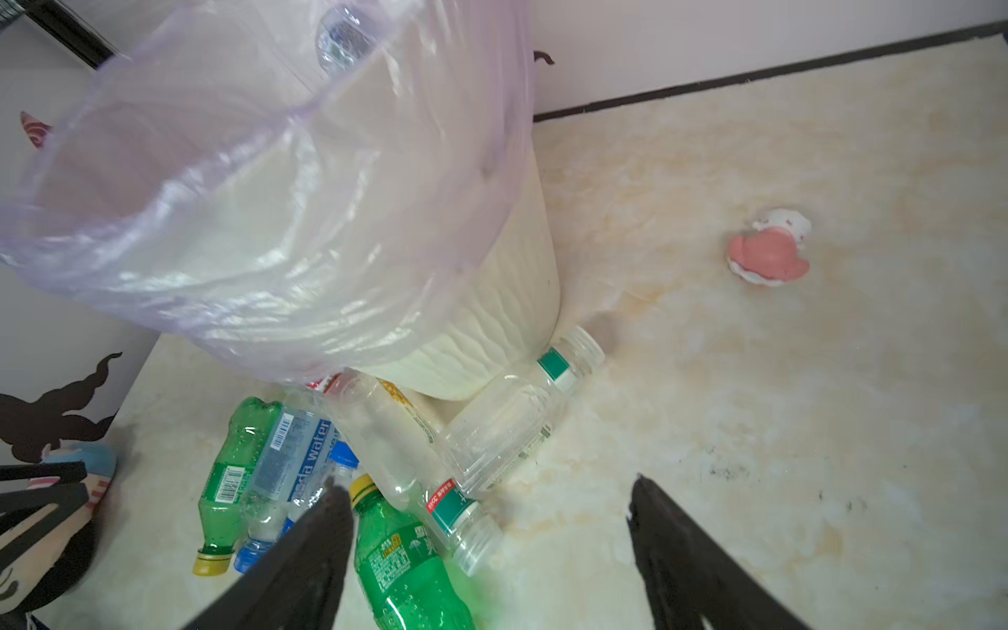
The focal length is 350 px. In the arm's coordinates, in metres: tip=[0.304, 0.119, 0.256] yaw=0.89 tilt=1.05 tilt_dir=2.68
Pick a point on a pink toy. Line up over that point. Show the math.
Pink toy: at (764, 259)
Spot straight below the gripper: (595, 525)
Offset right in the picture ≈ 0.174 m
Offset up in the picture ≈ 0.187 m
Picture right, in the arm's axes = (cos(yaw), sin(yaw)) = (cos(0.89), sin(0.89)) = (0.629, 0.777)
Picture up, in the arm's axes = (-sin(yaw), cos(yaw)) = (-0.777, 0.629)
Move = offset right × picture right + offset up × picture up = 0.174 × (0.629, 0.777) + 0.187 × (-0.777, 0.629) = (-0.036, 0.253) m
Goal = tip + move = (0.304, 0.119) + (-0.036, 0.253) = (0.268, 0.372) m
Length of the move = √((-0.036)² + 0.253²) = 0.256 m
Lined up to begin with (within 0.02 m)? 0.256 ≥ 0.02, so no
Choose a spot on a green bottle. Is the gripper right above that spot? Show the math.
Green bottle: at (253, 418)
Spot straight below the gripper: (595, 525)
Offset right in the picture ≈ -0.356 m
Offset up in the picture ≈ 0.095 m
Picture right, in the arm's axes = (cos(yaw), sin(yaw)) = (cos(0.89), sin(0.89)) = (0.629, 0.777)
Picture up, in the arm's axes = (-sin(yaw), cos(yaw)) = (-0.777, 0.629)
Move = offset right × picture right + offset up × picture up = -0.356 × (0.629, 0.777) + 0.095 × (-0.777, 0.629) = (-0.298, -0.217) m
Goal = tip + move = (0.304, 0.119) + (-0.298, -0.217) = (0.006, -0.098) m
Length of the move = √((-0.298)² + (-0.217)²) = 0.369 m
Lined up (within 0.02 m)? 0.369 ≥ 0.02, so no
